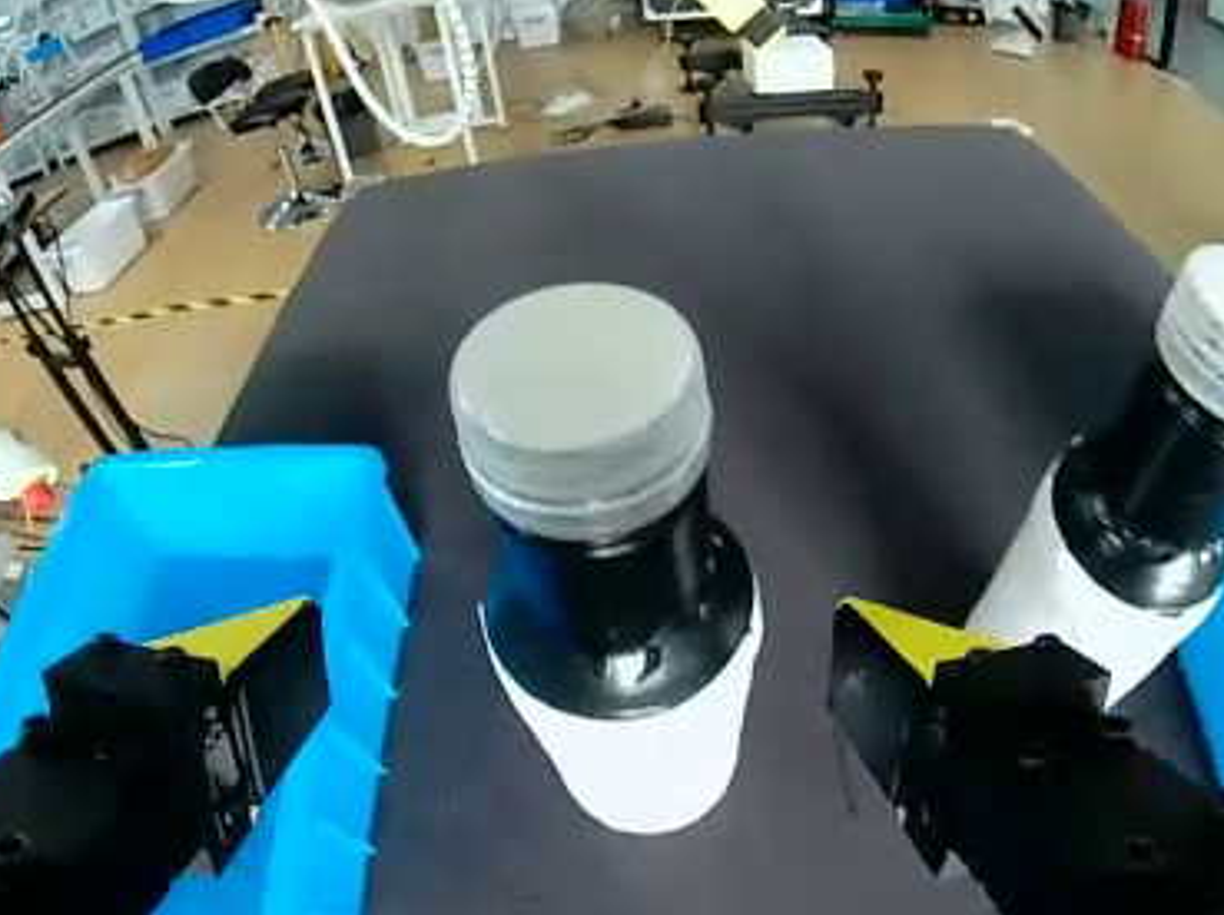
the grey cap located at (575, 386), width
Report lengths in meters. 0.036 m
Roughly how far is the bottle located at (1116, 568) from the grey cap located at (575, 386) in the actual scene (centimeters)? 13.4 cm
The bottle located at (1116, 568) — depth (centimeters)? 12.8 cm
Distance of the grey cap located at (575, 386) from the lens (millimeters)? 99 mm
